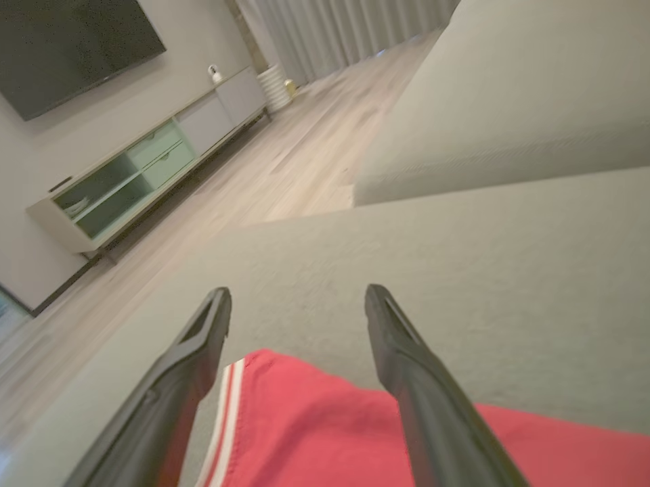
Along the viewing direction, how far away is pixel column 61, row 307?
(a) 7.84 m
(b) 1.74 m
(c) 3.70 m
b
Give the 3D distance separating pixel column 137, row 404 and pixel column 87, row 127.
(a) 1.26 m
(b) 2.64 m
b
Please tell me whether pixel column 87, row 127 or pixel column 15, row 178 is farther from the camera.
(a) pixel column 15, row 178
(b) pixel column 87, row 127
b
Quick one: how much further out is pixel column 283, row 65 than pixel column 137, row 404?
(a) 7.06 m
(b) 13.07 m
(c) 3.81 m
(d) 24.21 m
c
